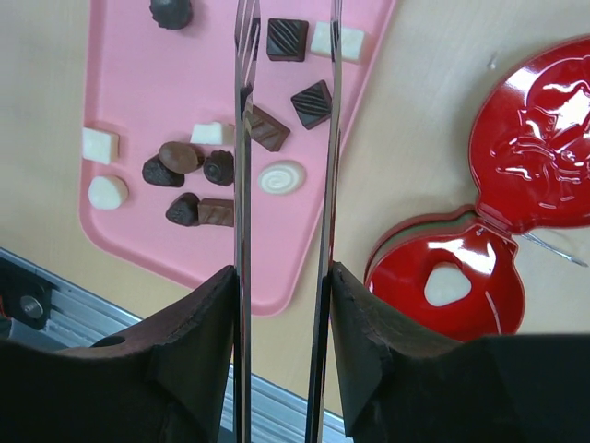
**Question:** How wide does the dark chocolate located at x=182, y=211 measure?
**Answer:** Roughly 24 millimetres.

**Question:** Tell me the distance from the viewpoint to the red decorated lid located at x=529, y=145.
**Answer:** 222 millimetres.

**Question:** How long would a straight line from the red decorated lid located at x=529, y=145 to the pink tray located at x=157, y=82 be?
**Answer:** Looks like 270 millimetres.

